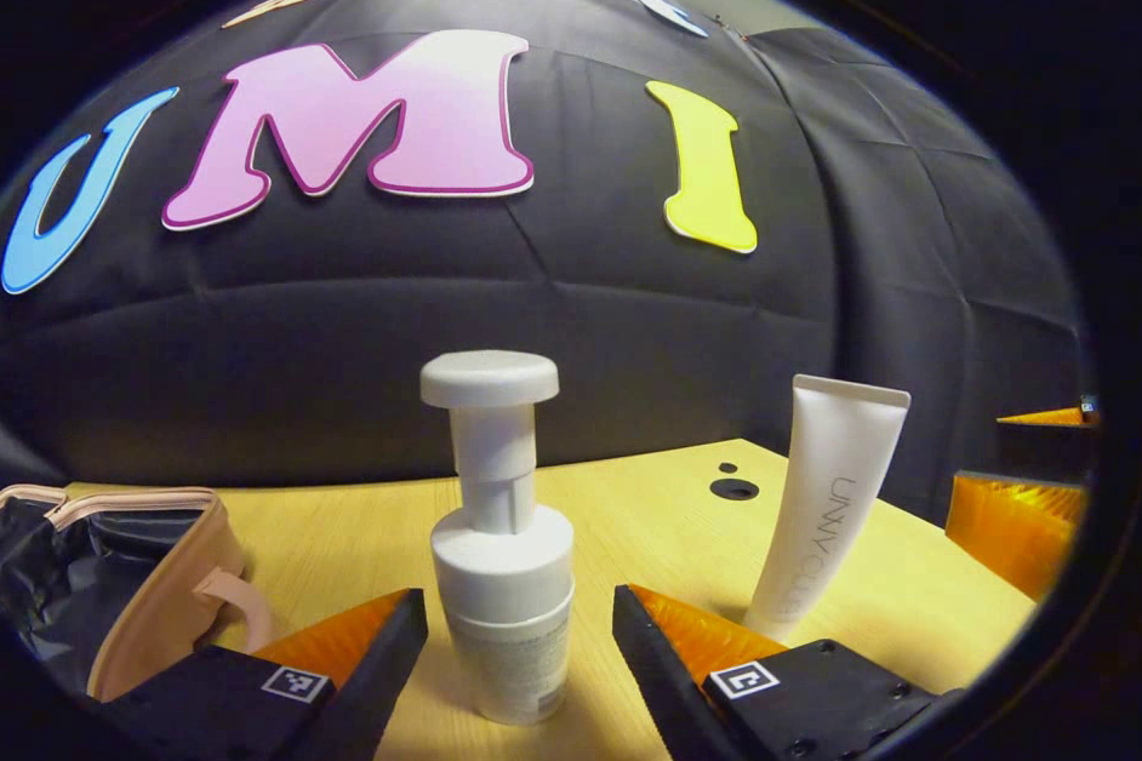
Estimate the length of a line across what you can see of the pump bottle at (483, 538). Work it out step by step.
True size ≈ 4.1 cm
Edges: (430, 542), (573, 533)
Apparent size = √((573 - 430)² + (542 - 533)²) = 143 px
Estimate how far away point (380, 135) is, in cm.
24.1
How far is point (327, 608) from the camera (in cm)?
21.5
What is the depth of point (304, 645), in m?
0.083
